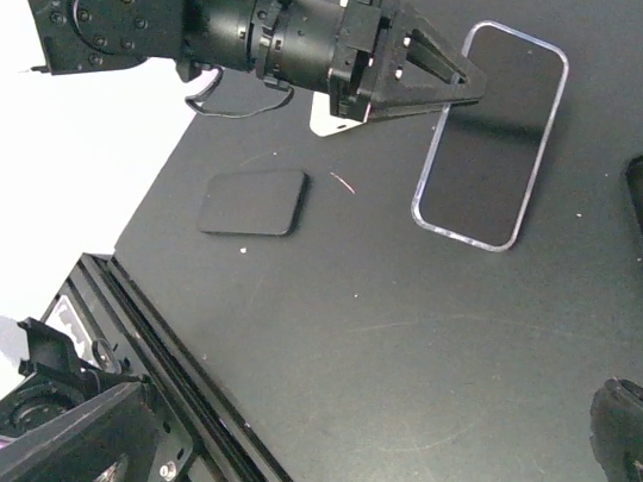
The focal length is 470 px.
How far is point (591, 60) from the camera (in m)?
0.342
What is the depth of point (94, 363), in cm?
55.3
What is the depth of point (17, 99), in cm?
55.8
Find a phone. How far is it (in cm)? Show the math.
Pixel: (487, 146)
Edge pixels: (458, 239), (524, 34)
Size in the image = sqrt((524 - 458)^2 + (239 - 34)^2) = 215 px
True size ≈ 16.7 cm
Distance from the camera = focal length * true size / size in the image = 470 * 16.7 / 215 = 36.5 cm
